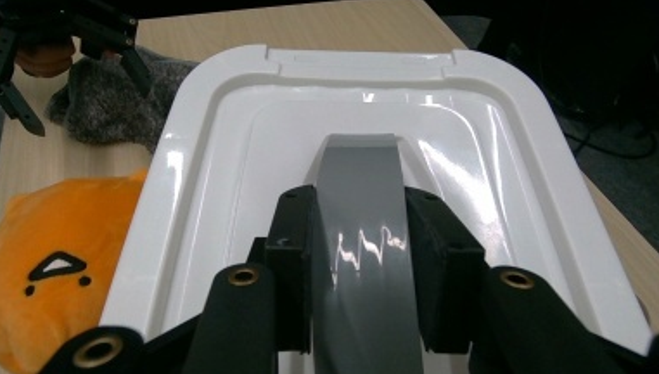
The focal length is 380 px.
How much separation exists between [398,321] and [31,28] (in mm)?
371

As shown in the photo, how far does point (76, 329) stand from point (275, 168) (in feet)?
0.49

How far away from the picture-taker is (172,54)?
1.599ft

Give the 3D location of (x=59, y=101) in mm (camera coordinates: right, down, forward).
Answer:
(-287, -91, 389)

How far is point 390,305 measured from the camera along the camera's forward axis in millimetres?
79

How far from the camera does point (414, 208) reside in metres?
0.09

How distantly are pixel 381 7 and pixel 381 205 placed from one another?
60.6cm

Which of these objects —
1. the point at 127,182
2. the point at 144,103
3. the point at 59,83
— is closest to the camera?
the point at 127,182

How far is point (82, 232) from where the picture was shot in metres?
0.22

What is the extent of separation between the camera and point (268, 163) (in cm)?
16.0

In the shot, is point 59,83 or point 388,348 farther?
point 59,83

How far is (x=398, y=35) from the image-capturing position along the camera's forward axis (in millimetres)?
573

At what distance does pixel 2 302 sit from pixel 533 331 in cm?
25.6

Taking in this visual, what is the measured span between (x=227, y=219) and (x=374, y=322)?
7.8 cm

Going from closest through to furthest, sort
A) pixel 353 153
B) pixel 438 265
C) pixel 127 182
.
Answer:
pixel 438 265 → pixel 353 153 → pixel 127 182

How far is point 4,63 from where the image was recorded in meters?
0.28

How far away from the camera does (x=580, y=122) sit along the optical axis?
5.229 feet

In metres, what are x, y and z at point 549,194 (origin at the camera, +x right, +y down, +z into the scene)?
(0.082, 0.003, 0.143)

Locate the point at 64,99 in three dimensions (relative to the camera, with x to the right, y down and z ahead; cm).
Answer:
(-28.3, -9.3, 39.2)

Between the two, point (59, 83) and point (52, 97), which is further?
point (59, 83)

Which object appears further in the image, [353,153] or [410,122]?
[410,122]

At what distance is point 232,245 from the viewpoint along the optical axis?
0.13 m

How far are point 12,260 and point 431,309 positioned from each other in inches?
9.48
